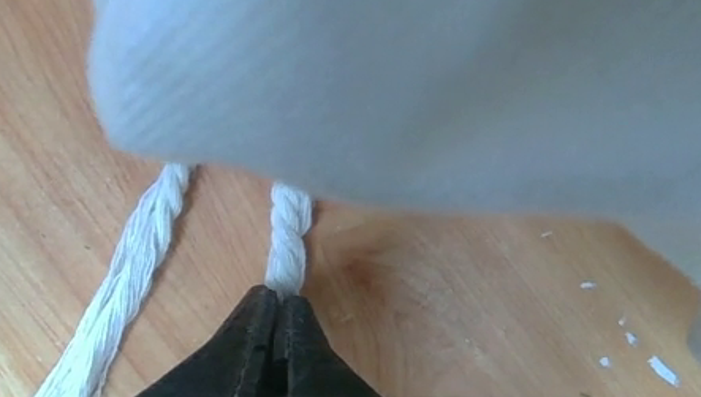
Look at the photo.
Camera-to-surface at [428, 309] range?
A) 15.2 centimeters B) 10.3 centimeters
A
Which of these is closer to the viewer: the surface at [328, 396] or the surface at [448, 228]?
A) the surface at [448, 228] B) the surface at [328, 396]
B
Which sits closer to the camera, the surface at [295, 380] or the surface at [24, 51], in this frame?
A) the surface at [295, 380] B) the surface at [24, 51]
A
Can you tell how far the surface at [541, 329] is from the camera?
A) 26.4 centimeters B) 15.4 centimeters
B
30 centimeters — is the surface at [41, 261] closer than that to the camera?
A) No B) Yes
B
